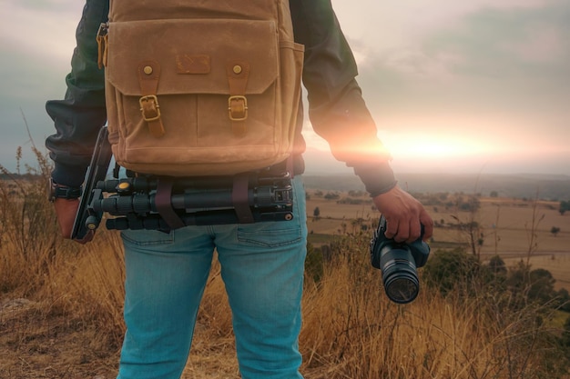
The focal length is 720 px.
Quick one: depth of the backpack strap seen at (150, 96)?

about 1.20 meters

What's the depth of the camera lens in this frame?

about 1.30 meters

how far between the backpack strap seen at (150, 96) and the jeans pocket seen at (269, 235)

about 0.32 meters

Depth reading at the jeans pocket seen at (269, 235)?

about 1.30 meters

